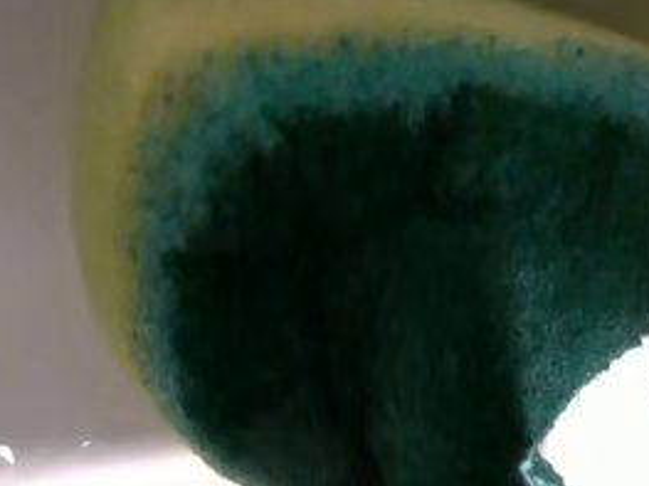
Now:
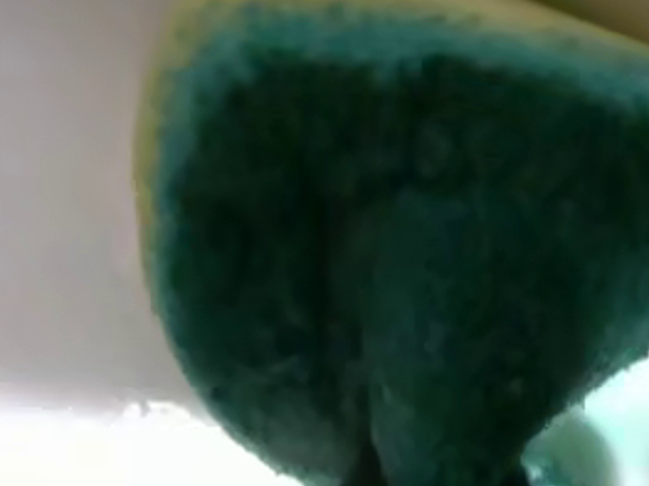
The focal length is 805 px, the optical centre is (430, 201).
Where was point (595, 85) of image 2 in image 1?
moved
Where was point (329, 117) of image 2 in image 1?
moved
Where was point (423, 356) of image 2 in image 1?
moved
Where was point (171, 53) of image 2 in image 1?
moved
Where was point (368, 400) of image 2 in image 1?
on the gripper
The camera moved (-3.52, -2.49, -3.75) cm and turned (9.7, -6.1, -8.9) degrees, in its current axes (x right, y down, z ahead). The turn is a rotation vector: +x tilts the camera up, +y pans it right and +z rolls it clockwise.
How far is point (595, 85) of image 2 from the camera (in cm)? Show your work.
Match in image 1: it moved, so can't triangulate
Depth by eye: about 7.6 cm
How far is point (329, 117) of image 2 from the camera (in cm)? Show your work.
Match in image 1: it moved, so can't triangulate
Depth by eye: about 7.7 cm
